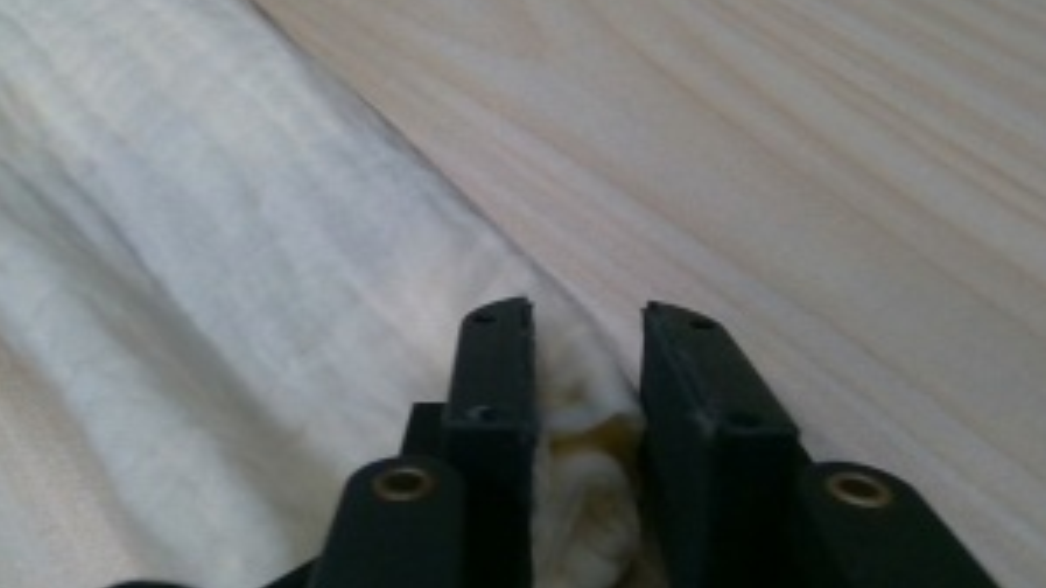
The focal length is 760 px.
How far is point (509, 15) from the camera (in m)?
0.156
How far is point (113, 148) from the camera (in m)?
0.140
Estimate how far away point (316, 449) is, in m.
0.095
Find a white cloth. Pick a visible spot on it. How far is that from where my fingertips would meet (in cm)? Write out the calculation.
Where the fingertips would meet: pixel (569, 352), depth ≈ 11.2 cm
White cloth: pixel (197, 232), depth ≈ 12.2 cm
Ahead = object depth - fingertip depth = 12.2 - 11.2 = 1.0 cm
Right of the fingertips ≈ -5.9 cm
Down from the fingertips ≈ -1.9 cm
Total distance = sqrt(ahead^2 + right^2 + down^2) = sqrt(1.0^2 + (-5.9)^2 + (-1.9)^2) = 6.3 cm
